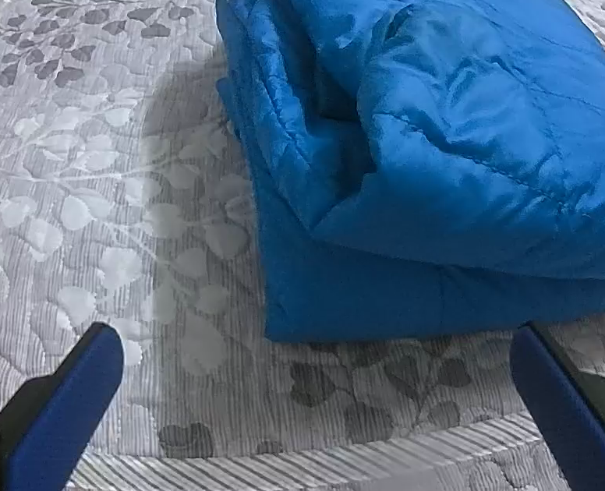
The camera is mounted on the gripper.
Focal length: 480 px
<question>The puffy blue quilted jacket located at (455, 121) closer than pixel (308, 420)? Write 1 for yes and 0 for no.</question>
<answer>1</answer>
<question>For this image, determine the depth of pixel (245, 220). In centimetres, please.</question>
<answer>around 25.7 cm</answer>
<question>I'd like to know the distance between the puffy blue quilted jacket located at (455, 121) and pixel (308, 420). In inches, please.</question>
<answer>around 5.5 in</answer>
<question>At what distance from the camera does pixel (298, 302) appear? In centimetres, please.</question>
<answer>around 19.3 cm</answer>
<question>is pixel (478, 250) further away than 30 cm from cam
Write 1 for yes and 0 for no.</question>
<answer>0</answer>
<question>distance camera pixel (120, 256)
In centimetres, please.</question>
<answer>around 23.9 cm</answer>
